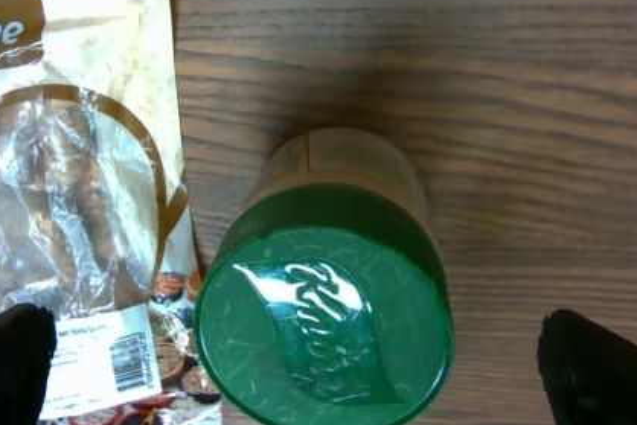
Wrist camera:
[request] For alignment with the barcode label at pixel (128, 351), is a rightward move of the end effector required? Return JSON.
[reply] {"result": false}
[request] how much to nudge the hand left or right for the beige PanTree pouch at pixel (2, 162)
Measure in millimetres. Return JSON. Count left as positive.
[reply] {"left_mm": 113}
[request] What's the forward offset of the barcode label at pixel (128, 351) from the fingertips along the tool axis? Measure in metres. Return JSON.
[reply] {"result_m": 0.079}
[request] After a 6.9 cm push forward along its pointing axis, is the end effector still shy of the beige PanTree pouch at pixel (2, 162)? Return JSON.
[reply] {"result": true}
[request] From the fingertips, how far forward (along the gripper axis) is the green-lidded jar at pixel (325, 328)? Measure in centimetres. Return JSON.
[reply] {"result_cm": 1.8}
